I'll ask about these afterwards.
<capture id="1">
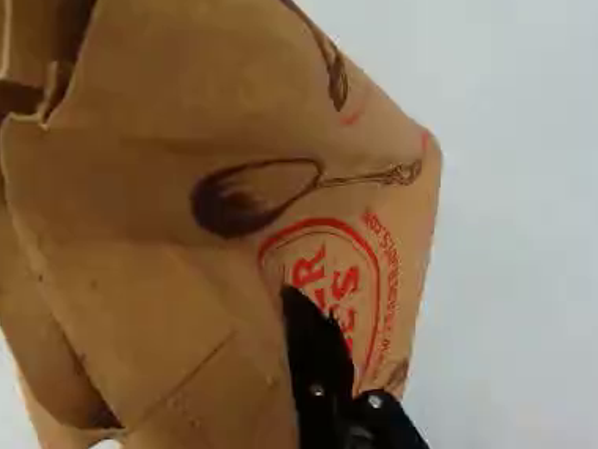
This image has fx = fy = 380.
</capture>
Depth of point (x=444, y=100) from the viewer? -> 695 mm
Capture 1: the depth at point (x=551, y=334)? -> 686 mm
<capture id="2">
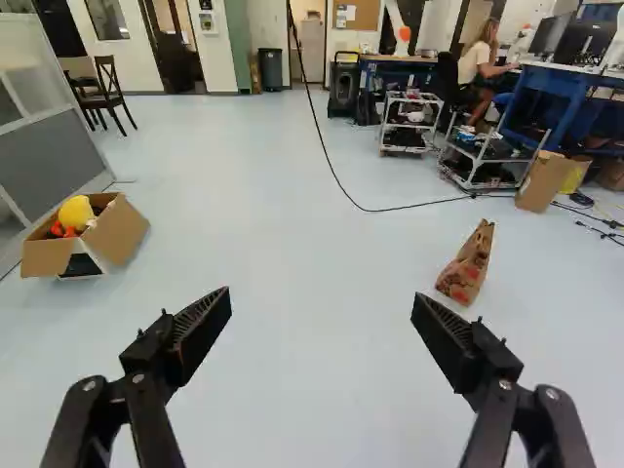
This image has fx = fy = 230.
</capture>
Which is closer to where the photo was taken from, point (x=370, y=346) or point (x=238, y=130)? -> point (x=370, y=346)
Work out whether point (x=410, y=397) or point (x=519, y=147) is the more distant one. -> point (x=519, y=147)
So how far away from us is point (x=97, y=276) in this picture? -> 1316 mm
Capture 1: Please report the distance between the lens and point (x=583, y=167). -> 687 mm
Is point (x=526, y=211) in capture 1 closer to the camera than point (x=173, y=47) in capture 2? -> yes
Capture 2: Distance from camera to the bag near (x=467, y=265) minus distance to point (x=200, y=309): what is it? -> 925 mm
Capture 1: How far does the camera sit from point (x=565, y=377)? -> 684 mm
